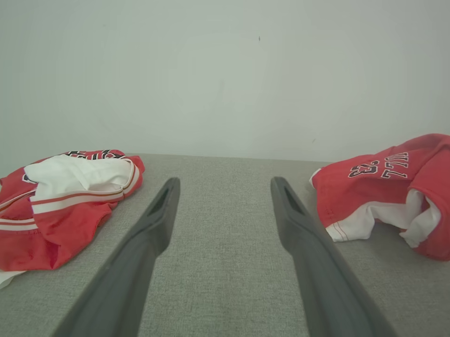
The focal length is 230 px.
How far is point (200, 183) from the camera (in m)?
0.375
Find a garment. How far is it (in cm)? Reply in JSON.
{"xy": [410, 204], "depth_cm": 22.8}
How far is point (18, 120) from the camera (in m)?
0.612
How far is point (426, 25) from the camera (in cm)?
52.8
